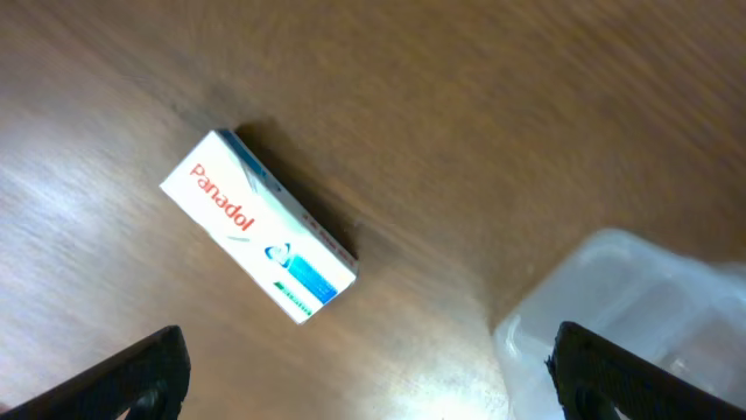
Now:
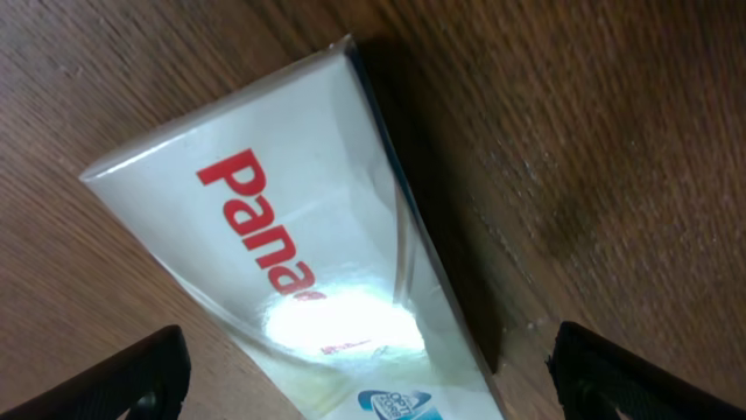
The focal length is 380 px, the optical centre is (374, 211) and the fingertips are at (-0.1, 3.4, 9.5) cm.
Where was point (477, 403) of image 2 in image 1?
[312, 244]
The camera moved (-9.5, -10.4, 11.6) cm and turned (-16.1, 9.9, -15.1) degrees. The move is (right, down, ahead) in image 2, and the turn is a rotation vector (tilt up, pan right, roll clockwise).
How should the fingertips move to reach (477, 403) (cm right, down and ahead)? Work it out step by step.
In image 1: (312, 244)
Lens distortion: small
Corrected for the turn = (312, 244) rotated by (16.1, -9.9, 15.1) degrees = (248, 108)
Shift in y = 108 - 403 = -295 px
Pixels from centre = 108 - 211 = -103 px
Depth = (focal length * move down - pixels from centre * move ahead) / shift = (380 * (-10.4) - (-103) * 11.6) / (-295) = (-3952 - (-1194.8)) / (-295) = -2757.2 / (-295) = 9.3 cm
Right of the camera = (x - centre x) * depth / focal length = (477 - 374) * 9.3 / 380 = 2.5 cm
Down from the camera = (y - centre y) * depth / focal length = (403 - 211) * 9.3 / 380 = 4.7 cm
From the fingertips = (right, down, depth) - fingertips = (2.5, 4.7, 9.3) - (-0.1, 3.4, 9.5) = (2.6, 1.3, -0.2) cm
Would the fingertips close on that exact spot? maybe
